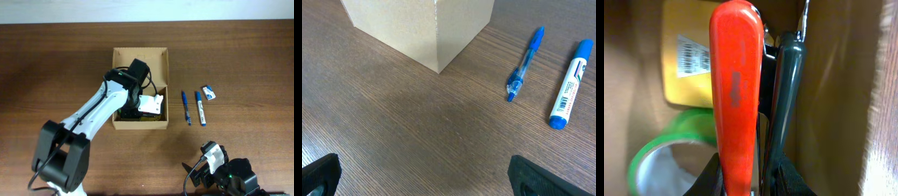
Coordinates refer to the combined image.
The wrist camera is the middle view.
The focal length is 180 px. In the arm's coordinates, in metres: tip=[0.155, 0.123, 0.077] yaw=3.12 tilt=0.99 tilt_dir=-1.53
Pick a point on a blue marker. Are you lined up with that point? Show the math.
Blue marker: pixel (571, 84)
Spot straight below the gripper: (434, 182)
Error right in the picture ≈ 0.157 m
Error up in the picture ≈ 0.096 m
Picture right, in the arm's axes = (cos(yaw), sin(yaw)) = (cos(3.12), sin(3.12)) = (-1.000, 0.022)
Picture up, in the arm's axes = (-sin(yaw), cos(yaw)) = (-0.022, -1.000)
Move = error right × picture right + error up × picture up = 0.157 × (-1.000, 0.022) + 0.096 × (-0.022, -1.000) = (-0.159, -0.093) m
Target = tip + move = (0.155, 0.123) + (-0.159, -0.093) = (-0.004, 0.030) m
Distance to move = √((-0.159)² + (-0.093)²) = 0.184 m
Lined up (within 0.02 m)? 0.184 ≥ 0.02, so no
